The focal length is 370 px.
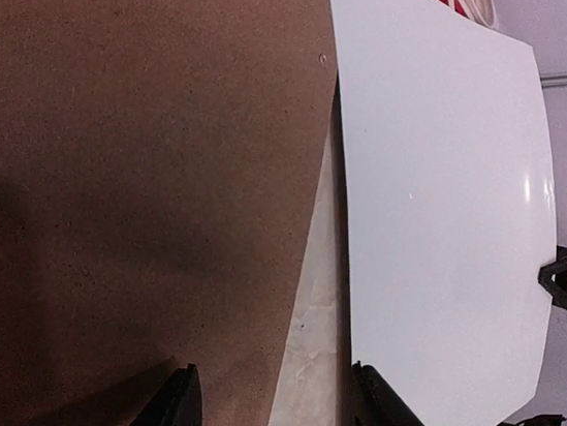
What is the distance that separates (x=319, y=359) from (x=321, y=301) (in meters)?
0.028

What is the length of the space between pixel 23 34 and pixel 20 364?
8.2 cm

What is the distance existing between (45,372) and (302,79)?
5.20 inches

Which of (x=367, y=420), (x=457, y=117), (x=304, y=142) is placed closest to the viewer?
(x=367, y=420)

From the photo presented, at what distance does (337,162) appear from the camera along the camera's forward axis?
160mm

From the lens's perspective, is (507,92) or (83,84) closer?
(83,84)

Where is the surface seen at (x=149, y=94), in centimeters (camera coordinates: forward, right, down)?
(9.3, -3.7, -3.3)

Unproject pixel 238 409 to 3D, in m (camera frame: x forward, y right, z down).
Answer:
(0.119, -0.016, 0.072)

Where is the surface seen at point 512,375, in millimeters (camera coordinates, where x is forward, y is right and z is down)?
(302, 239, 170)

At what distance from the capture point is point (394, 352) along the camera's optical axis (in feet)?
0.637

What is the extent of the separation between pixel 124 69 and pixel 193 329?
0.079 m

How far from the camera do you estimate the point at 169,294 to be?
0.330ft

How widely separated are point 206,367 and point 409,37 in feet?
0.680

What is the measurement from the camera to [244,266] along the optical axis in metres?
0.120

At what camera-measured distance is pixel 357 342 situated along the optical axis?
175 millimetres

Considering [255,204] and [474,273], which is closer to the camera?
[255,204]

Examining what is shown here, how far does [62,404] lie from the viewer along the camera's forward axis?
0.076 meters

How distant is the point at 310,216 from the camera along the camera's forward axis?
0.467ft

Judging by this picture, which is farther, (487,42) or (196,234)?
(487,42)

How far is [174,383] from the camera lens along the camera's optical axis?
0.082 m

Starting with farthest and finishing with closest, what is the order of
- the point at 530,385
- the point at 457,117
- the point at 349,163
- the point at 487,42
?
1. the point at 530,385
2. the point at 487,42
3. the point at 457,117
4. the point at 349,163

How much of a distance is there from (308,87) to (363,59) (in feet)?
0.165

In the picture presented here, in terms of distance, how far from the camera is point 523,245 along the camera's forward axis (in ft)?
0.923
